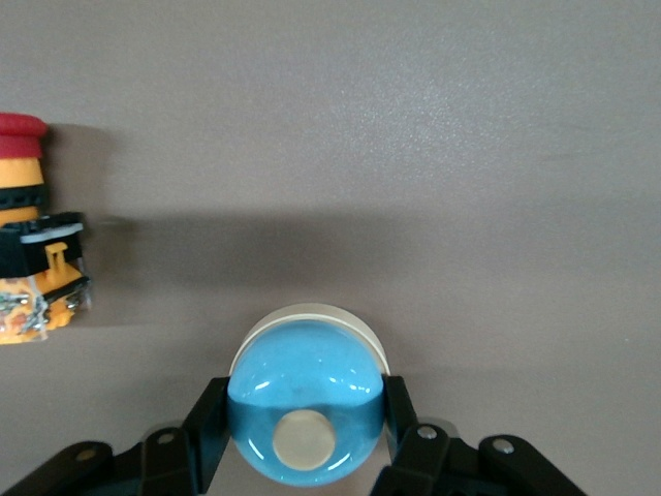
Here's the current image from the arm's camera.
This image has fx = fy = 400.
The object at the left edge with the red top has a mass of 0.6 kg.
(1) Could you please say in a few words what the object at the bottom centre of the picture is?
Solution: A shiny, rounded blue object with a cream rim
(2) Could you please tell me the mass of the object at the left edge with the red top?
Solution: 0.6 kg
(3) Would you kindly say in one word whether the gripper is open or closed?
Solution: Open
(4) What's the distance to the blue bell near (306, 408) from the camera position (cm)?
Solution: 12.7 centimeters.
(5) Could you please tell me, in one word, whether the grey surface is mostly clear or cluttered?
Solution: Clear
